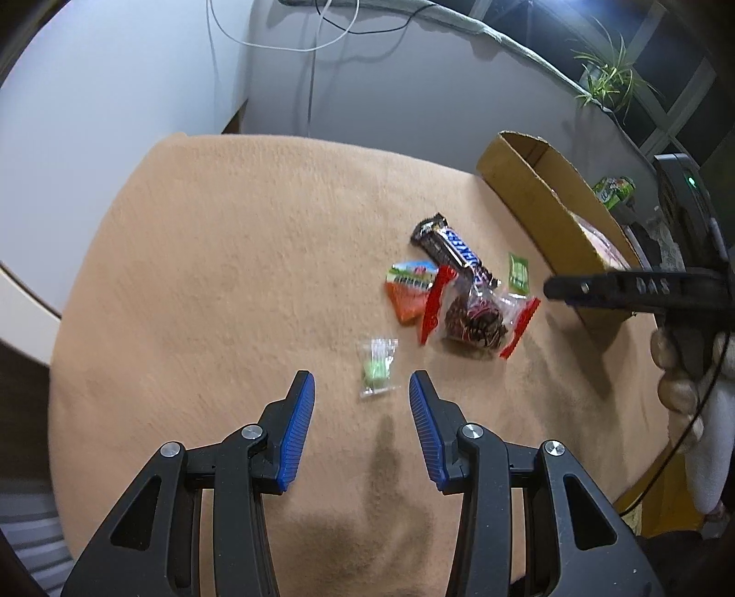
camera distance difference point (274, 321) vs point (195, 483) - 11 centimeters
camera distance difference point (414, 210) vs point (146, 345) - 10 centimeters
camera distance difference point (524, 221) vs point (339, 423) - 13 centimeters
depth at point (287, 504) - 12 centimeters
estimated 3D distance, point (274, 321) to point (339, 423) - 7 centimeters
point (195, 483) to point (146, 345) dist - 12 centimeters
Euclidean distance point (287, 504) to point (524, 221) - 34 centimeters
